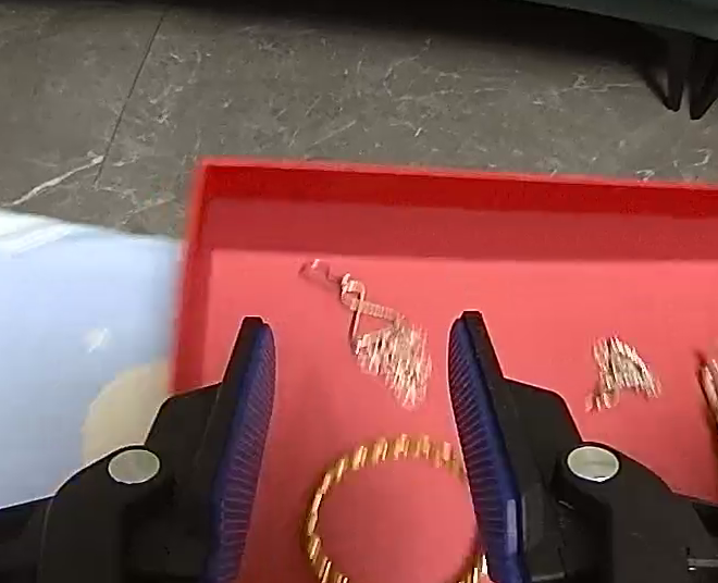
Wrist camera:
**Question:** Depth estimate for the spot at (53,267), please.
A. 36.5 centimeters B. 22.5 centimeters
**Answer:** B

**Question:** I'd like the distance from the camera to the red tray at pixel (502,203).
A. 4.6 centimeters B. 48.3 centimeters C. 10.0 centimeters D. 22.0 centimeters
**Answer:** D

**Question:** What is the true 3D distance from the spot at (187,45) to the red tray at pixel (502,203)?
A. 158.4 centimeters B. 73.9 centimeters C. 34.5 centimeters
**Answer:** B

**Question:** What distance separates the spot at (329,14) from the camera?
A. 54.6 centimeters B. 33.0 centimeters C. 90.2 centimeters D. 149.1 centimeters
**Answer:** C

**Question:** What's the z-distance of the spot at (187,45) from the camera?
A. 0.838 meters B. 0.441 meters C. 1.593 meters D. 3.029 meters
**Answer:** A

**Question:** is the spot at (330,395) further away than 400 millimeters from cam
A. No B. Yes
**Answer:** A

